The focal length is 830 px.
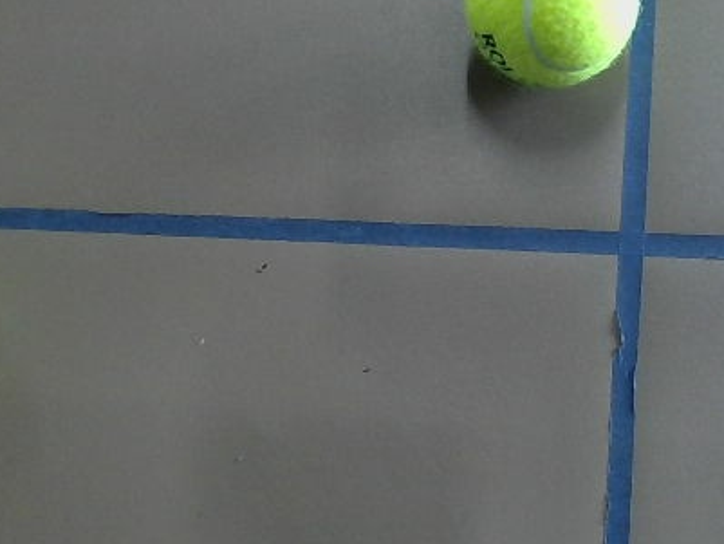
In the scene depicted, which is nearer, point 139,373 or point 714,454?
point 714,454

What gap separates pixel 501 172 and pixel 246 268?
11.9cm

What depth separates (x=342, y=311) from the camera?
36.5cm

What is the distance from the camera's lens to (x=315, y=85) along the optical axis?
0.38 m

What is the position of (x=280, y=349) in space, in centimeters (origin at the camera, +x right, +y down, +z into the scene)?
(-3.5, 3.4, 36.7)

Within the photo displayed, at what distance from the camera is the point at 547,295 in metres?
0.35

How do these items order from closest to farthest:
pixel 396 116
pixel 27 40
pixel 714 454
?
pixel 714 454 → pixel 396 116 → pixel 27 40

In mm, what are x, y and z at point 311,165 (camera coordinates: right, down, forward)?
(-22, -47, 376)

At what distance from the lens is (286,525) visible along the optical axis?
356 mm

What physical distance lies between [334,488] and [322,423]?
28 mm

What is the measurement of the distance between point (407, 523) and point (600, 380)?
10.1 centimetres

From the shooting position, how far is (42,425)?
15.04 inches

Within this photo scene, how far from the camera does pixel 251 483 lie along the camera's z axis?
362mm

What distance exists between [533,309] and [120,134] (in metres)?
0.20

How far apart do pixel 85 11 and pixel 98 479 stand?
0.21 meters

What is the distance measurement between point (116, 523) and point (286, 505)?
7.7 centimetres

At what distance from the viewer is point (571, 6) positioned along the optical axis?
0.994 feet

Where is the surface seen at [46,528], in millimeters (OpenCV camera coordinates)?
(-140, 114, 375)

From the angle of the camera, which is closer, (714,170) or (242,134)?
(714,170)

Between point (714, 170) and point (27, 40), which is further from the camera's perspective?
point (27, 40)

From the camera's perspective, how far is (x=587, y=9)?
0.30 m

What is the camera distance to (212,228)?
1.248 ft

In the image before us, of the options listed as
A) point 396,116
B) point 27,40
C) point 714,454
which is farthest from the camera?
point 27,40
